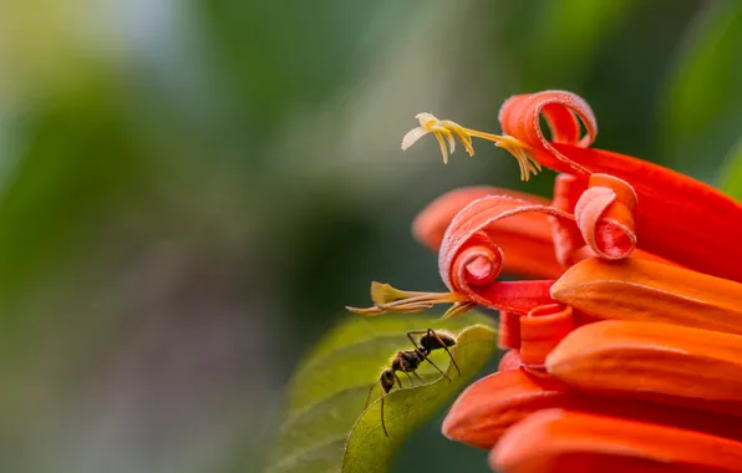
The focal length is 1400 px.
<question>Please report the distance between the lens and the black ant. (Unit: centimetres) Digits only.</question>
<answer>14.2</answer>
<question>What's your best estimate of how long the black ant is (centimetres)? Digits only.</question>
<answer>1.1</answer>
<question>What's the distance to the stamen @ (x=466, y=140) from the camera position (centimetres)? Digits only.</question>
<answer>13.5</answer>
